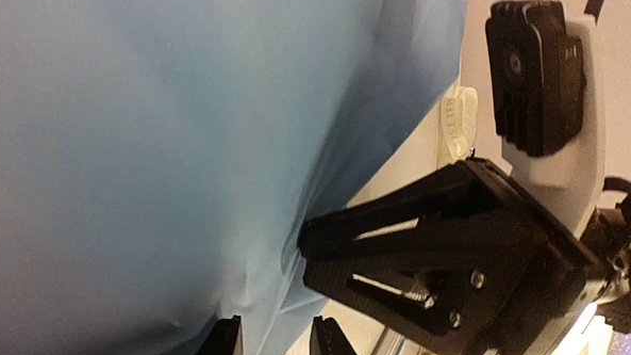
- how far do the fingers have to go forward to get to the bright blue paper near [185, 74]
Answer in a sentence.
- Along the tool axis, the bright blue paper near [185, 74] sits beyond the tool tip by 7 mm.
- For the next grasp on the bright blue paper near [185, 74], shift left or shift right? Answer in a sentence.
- To line up with the bright blue paper near [185, 74], the gripper must shift left.
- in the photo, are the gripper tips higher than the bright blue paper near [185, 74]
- No.
